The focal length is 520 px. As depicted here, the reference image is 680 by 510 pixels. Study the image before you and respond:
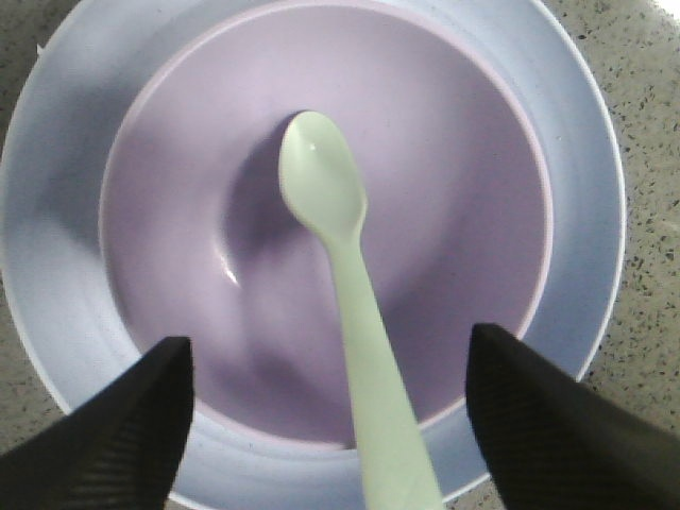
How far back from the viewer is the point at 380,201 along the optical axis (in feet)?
0.679

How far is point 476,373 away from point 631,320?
0.148 meters

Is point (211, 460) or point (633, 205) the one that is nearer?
point (211, 460)

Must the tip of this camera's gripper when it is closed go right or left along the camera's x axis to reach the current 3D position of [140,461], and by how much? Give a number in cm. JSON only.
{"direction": "left", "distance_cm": 3.1}

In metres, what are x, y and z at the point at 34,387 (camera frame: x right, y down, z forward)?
(-0.116, 0.061, 0.210)

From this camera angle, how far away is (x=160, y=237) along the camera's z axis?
0.532ft

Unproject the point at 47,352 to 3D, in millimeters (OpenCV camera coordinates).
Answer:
(-96, 41, 182)

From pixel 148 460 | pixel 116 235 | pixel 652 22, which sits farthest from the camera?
pixel 652 22

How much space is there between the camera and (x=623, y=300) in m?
0.225

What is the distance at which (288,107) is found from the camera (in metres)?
0.193

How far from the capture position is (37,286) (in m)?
0.184

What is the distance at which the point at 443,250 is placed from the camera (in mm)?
199

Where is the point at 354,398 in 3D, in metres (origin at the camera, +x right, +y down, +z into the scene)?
(0.008, 0.049, 0.156)

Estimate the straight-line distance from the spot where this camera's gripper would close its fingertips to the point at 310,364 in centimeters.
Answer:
6.7

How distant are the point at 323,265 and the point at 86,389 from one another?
9.5cm

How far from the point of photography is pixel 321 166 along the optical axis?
0.629 feet

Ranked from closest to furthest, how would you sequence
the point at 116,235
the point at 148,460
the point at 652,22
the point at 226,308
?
the point at 148,460
the point at 116,235
the point at 226,308
the point at 652,22

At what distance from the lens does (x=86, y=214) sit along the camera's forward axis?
0.196 meters

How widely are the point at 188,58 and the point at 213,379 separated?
94 mm

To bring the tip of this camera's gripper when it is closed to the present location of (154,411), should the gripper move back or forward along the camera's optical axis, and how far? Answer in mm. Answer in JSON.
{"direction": "back", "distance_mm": 25}

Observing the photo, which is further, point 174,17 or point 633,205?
point 633,205

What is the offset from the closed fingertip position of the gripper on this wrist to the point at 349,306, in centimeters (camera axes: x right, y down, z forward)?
(0.7, -0.6, 5.0)

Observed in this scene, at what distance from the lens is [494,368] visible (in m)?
0.104

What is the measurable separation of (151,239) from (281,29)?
0.074m

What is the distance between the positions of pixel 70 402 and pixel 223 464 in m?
0.059

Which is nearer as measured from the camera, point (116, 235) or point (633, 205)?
point (116, 235)

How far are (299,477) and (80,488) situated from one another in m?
0.148
